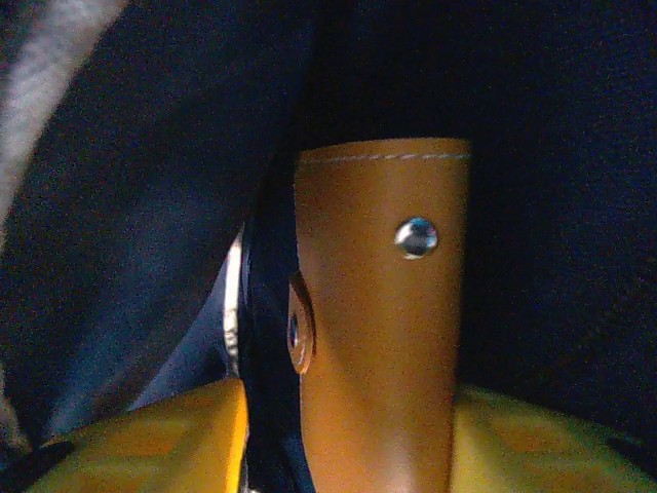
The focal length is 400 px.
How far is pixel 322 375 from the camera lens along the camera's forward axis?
8.2 cm

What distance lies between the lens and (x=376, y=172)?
6.7cm

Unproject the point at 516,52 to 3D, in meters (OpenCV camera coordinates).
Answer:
(0.036, -0.038, 0.076)

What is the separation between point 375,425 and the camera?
0.07 m

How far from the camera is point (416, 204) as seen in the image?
6.7cm

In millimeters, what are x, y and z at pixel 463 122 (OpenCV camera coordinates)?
(29, -27, 85)

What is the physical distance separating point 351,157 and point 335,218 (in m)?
0.01

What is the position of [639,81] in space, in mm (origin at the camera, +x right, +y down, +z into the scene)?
(49, -27, 63)

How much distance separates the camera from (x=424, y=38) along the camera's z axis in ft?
0.29

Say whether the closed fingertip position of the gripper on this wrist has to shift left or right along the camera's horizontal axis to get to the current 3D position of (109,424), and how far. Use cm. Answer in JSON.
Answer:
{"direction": "left", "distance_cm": 4.0}

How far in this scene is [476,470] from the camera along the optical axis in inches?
2.49

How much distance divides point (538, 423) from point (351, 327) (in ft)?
0.12

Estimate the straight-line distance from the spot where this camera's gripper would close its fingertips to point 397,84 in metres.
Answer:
0.08

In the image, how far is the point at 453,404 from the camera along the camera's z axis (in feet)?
0.25

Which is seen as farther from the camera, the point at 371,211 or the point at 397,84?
the point at 397,84

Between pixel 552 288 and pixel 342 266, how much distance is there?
41mm

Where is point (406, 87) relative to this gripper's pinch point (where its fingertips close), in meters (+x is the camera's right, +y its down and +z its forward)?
(0.016, -0.073, 0.001)

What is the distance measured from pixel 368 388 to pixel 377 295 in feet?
0.06

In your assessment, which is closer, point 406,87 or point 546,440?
point 546,440

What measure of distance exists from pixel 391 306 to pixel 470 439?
25 millimetres

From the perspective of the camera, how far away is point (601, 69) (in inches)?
2.64

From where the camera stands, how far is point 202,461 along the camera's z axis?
0.215ft
